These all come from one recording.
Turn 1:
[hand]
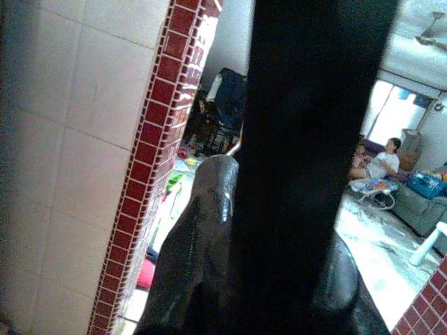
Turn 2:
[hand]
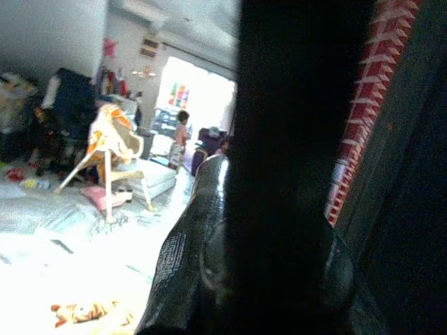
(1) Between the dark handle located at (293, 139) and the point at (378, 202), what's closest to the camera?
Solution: dark handle located at (293, 139)
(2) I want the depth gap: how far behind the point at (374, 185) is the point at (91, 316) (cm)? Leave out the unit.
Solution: 58.7
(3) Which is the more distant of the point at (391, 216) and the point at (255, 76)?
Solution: point at (391, 216)
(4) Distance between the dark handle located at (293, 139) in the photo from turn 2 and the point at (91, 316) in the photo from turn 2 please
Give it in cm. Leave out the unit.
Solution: 146.9
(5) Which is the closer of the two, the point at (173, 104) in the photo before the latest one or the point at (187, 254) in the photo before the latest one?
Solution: point at (187, 254) in the photo before the latest one
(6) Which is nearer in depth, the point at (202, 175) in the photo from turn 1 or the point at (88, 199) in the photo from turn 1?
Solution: point at (202, 175) in the photo from turn 1
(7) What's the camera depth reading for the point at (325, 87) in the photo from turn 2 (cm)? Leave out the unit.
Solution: 6.1
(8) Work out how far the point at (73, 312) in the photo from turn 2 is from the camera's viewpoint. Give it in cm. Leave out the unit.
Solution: 121.7
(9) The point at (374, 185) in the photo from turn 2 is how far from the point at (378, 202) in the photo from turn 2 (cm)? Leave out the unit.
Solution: 5.2
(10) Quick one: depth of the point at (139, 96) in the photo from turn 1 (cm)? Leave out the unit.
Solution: 63.4
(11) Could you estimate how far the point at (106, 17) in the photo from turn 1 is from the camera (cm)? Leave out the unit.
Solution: 60.4
